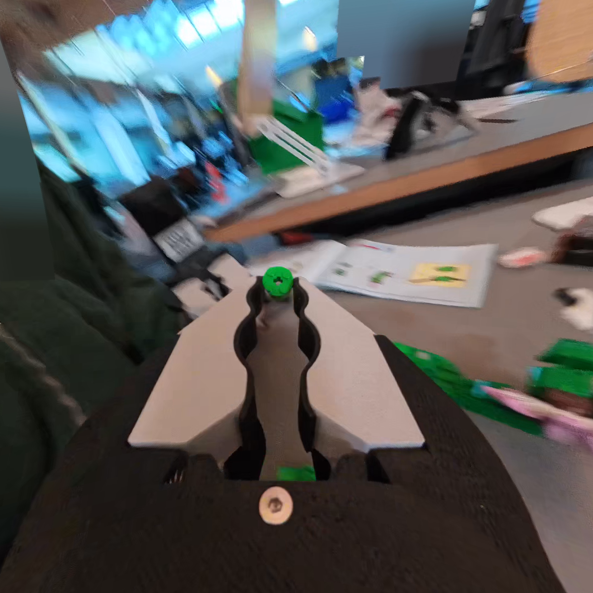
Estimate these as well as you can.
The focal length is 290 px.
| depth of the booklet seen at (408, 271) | 0.372m |
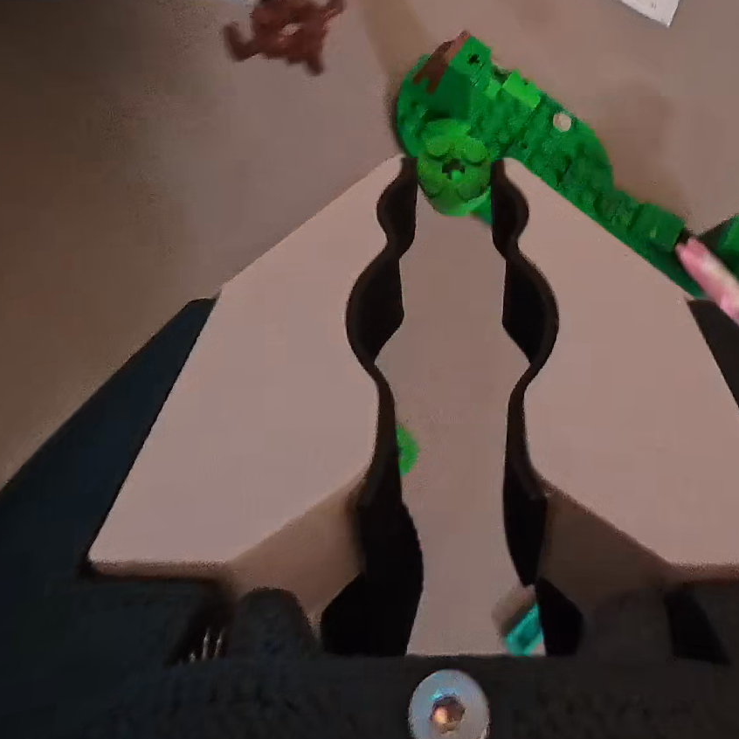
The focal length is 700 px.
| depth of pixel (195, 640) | 0.068m |
